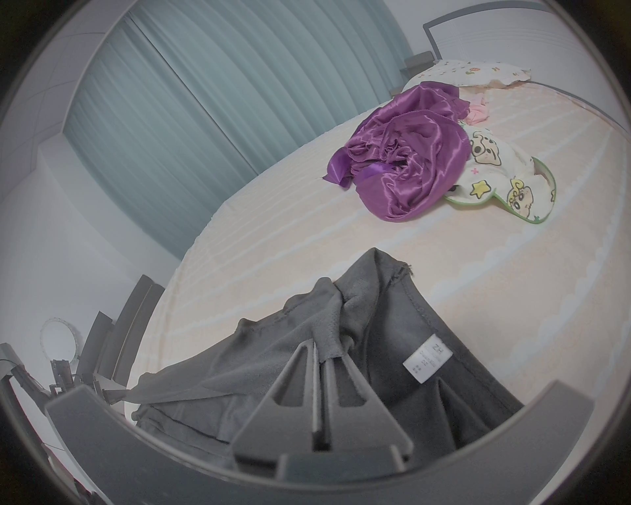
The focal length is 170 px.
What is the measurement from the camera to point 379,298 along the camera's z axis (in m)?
0.138

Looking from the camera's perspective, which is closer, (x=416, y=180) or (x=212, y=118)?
(x=416, y=180)

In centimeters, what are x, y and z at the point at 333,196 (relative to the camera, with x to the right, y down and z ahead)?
(3.5, -10.8, 31.7)

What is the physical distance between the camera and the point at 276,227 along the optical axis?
0.362 metres

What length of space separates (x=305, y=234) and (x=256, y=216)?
0.274 meters

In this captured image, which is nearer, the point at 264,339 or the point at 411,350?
the point at 411,350

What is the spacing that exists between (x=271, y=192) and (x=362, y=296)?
0.558 meters

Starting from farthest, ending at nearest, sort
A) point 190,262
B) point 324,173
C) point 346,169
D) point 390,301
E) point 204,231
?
point 204,231, point 190,262, point 324,173, point 346,169, point 390,301

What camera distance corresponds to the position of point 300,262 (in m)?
0.242

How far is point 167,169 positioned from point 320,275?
6.530 feet

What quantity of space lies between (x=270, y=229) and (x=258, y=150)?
126.6 cm

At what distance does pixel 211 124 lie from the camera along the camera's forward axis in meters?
1.065

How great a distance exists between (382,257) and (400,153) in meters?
0.153

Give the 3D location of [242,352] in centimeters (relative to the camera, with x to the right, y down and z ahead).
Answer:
(-8.5, 11.7, 17.5)

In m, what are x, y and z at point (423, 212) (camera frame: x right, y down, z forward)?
(0.130, -0.048, 0.180)

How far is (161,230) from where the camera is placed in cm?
167.7

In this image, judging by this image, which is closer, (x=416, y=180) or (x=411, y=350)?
(x=411, y=350)

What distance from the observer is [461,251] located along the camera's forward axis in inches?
5.08

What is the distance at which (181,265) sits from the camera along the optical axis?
71.4cm

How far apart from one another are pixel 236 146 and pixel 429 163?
155.3 centimetres

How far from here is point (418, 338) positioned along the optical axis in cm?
10.3

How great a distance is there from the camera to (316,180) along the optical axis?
0.418 metres

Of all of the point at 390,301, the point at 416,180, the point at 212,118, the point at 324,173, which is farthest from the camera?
the point at 212,118
